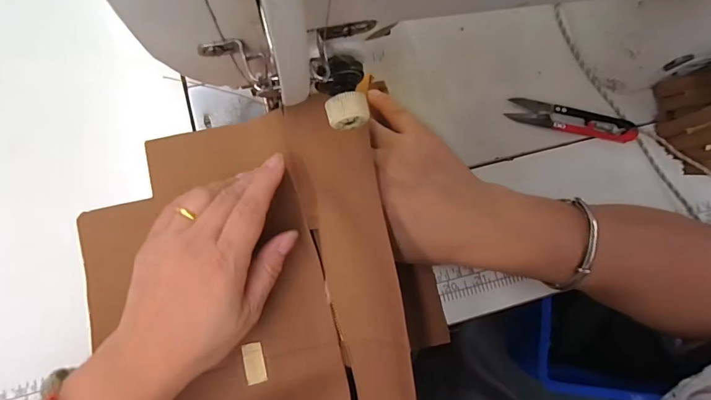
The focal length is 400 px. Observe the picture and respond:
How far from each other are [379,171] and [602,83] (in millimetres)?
225

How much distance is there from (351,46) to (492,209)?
13.7 centimetres

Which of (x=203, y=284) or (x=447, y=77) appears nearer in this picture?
(x=203, y=284)

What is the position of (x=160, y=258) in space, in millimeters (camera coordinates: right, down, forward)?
(-120, 36, 244)

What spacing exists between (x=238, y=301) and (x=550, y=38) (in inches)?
12.97

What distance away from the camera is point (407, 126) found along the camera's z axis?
0.28m

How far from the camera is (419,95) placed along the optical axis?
1.088 feet

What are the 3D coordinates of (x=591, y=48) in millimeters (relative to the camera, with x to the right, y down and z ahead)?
(194, -124, 325)

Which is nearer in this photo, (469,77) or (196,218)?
(196,218)

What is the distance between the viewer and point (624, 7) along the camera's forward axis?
288 millimetres

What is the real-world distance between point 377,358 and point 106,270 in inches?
8.09

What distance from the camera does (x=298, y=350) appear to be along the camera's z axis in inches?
11.14

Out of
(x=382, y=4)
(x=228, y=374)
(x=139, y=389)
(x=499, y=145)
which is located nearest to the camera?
(x=382, y=4)

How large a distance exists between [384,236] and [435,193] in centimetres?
4.5

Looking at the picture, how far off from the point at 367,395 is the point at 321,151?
17.1 cm

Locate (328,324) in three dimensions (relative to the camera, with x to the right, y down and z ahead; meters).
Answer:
(-0.019, 0.090, 0.285)

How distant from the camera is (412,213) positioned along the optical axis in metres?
0.26

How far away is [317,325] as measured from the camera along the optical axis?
28.4 cm

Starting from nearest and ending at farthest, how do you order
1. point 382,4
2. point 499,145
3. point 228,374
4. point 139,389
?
point 382,4 → point 139,389 → point 228,374 → point 499,145

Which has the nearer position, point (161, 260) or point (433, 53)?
point (161, 260)

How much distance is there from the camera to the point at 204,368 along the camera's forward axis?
0.823 feet

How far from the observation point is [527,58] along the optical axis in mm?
339

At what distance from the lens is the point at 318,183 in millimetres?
282
